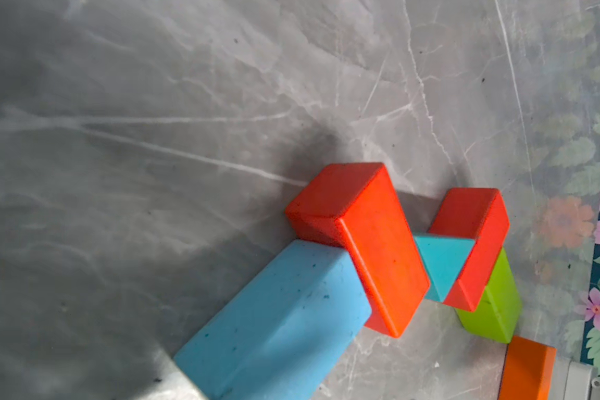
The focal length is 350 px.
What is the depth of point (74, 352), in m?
0.090
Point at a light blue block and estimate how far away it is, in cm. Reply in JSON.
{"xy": [260, 357], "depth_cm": 9.6}
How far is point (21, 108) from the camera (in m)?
0.079
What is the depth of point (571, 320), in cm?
45.5
